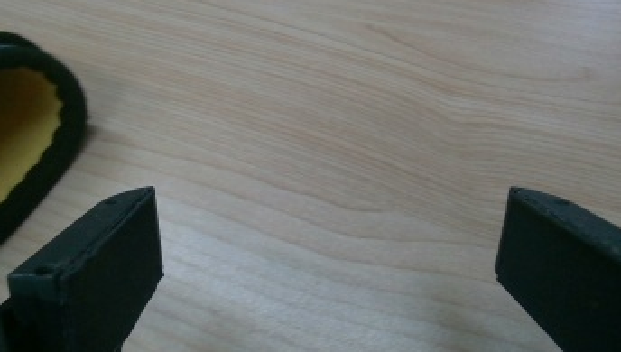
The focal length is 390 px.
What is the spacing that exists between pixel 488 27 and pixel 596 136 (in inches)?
2.76

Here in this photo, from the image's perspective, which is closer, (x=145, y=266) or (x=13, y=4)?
(x=145, y=266)

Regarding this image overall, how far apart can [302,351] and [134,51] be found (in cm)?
15.7

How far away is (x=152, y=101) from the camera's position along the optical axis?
6.60 inches

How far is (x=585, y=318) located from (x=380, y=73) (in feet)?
0.41

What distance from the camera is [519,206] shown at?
87mm

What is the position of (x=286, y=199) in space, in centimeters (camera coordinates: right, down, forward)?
(-0.9, 0.8, 14.0)

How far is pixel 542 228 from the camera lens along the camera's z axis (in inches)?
3.14

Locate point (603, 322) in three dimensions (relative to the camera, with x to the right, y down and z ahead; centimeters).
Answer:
(4.9, 2.4, 6.7)

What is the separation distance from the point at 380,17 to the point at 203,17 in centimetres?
8.9

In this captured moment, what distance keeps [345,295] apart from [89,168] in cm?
10.8

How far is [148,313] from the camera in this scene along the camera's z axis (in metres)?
0.12

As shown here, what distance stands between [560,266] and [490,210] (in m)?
0.06

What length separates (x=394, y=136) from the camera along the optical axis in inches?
6.05

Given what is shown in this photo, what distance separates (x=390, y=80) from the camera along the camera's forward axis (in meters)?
0.17

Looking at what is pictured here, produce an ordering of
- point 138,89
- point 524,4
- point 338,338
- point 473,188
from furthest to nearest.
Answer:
1. point 524,4
2. point 138,89
3. point 473,188
4. point 338,338

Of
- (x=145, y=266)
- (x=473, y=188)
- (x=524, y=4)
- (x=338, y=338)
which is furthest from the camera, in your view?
(x=524, y=4)

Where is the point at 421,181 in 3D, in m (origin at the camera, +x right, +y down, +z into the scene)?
(0.040, 0.002, 0.142)

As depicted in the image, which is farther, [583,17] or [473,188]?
[583,17]

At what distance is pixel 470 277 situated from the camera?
0.403 ft

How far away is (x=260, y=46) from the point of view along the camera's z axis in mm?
186

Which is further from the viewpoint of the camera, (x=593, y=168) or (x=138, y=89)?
(x=138, y=89)

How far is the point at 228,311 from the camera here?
11.9 centimetres
